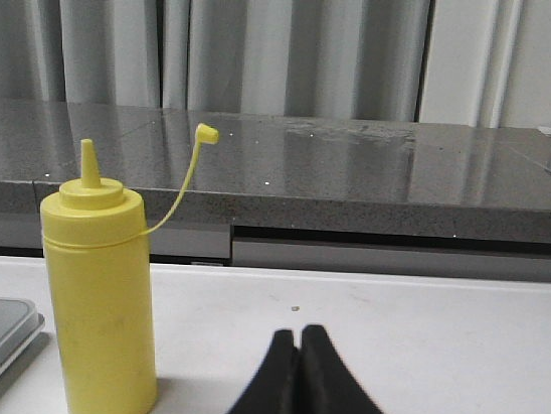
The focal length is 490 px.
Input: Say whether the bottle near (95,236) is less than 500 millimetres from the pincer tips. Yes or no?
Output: yes
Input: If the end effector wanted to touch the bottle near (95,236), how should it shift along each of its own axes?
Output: 124 millimetres left, 36 millimetres down, 177 millimetres forward
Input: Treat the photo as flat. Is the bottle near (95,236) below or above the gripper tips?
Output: above
